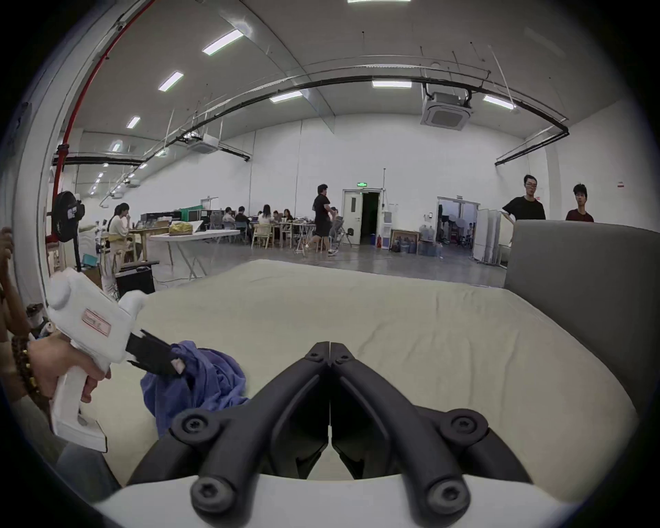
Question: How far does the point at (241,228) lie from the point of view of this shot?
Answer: roughly 563.1 cm

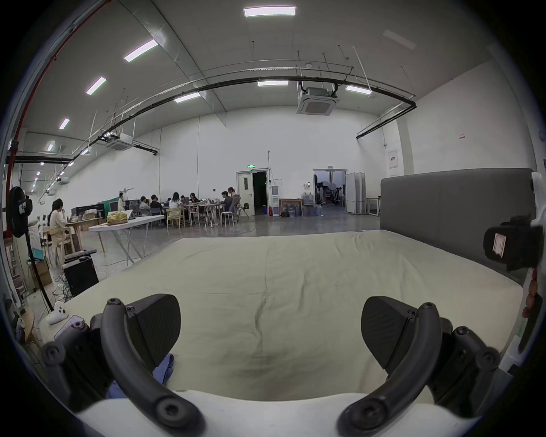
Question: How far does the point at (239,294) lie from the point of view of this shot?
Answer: roughly 53.2 cm

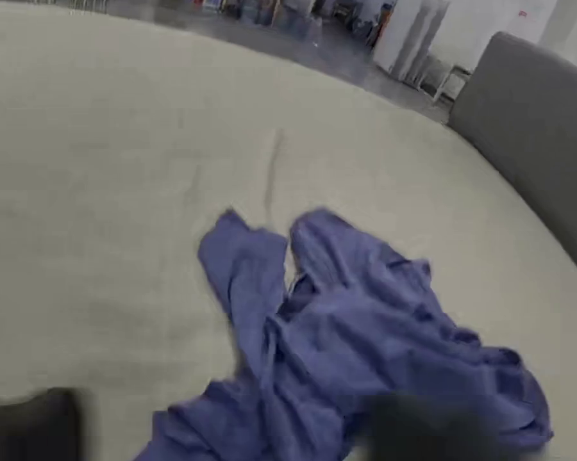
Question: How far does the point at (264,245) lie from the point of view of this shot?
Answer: roughly 36.6 cm

